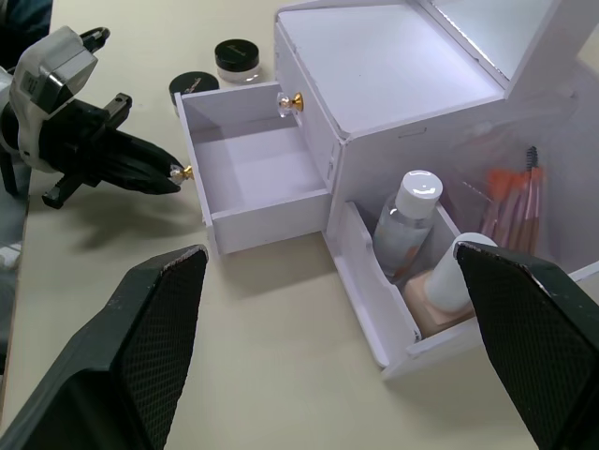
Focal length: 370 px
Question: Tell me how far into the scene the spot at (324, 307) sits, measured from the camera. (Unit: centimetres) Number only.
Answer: 28.1

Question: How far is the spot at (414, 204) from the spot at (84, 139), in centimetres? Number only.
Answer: 24.3

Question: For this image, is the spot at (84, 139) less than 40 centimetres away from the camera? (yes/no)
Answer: Yes.

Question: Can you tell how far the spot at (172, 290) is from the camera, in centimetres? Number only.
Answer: 7.7

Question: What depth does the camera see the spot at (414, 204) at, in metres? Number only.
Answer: 0.205

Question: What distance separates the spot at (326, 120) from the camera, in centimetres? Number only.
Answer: 23.9

